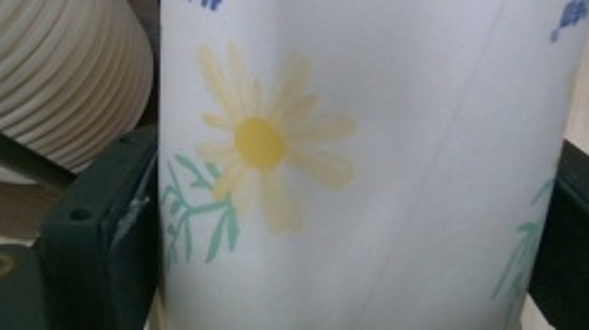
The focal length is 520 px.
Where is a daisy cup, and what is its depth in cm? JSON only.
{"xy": [350, 111], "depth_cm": 4.7}
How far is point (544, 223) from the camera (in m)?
0.071
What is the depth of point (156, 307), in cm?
7.4
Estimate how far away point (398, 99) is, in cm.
4.7
